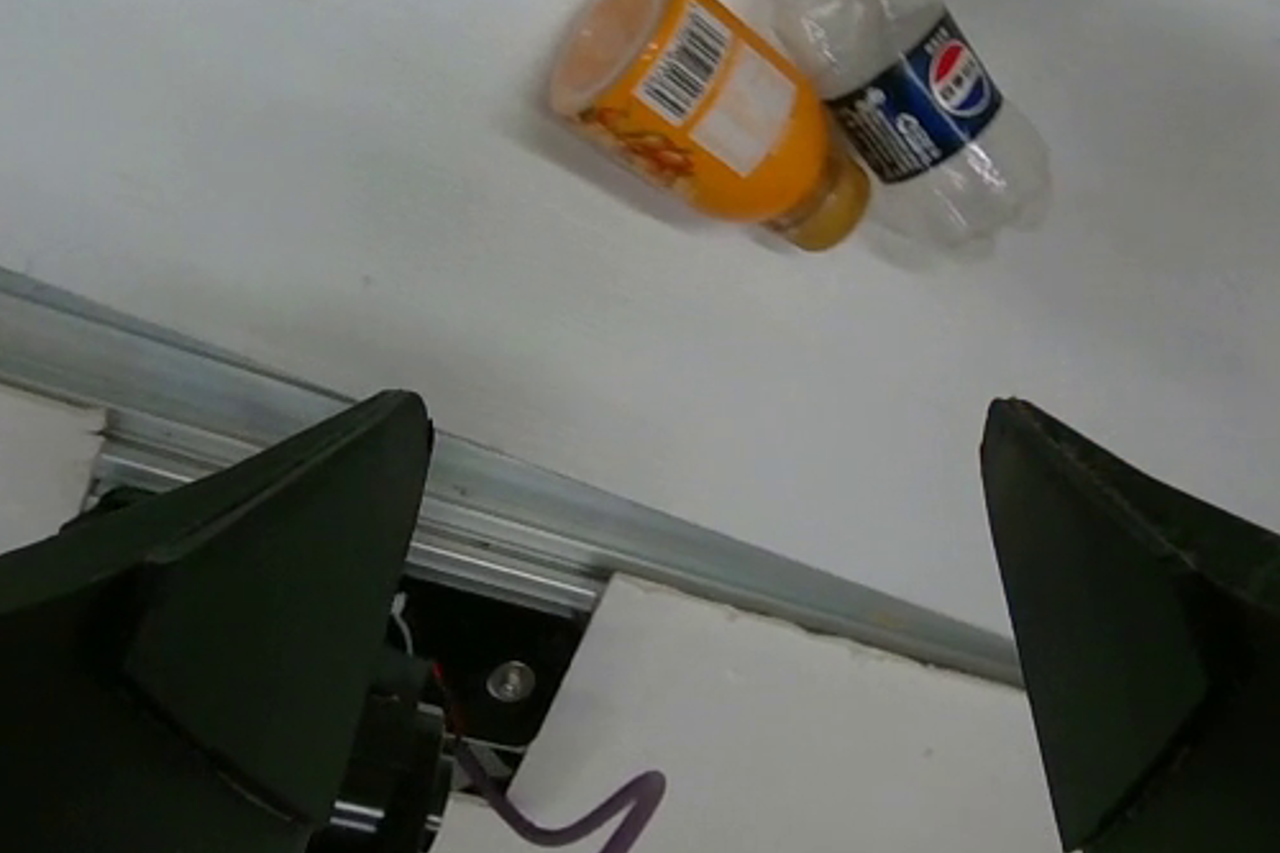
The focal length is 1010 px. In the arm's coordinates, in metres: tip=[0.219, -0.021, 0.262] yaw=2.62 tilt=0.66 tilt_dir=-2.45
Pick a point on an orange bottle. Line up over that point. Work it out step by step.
Orange bottle: at (661, 78)
Where the gripper would land: (555, 176)
Error right in the picture ≈ 0.029 m
Error up in the picture ≈ 0.041 m
Picture right, in the arm's axes = (cos(yaw), sin(yaw)) = (cos(2.62), sin(2.62)) = (-0.867, 0.498)
Picture up, in the arm's axes = (-sin(yaw), cos(yaw)) = (-0.498, -0.867)
Move = error right × picture right + error up × picture up = 0.029 × (-0.867, 0.498) + 0.041 × (-0.498, -0.867) = (-0.046, -0.021) m
Goal = tip + move = (0.219, -0.021) + (-0.046, -0.021) = (0.173, -0.042) m
Distance to move = √((-0.046)² + (-0.021)²) = 0.051 m
Lined up before the move (within 0.02 m)? 0.051 ≥ 0.02, so no
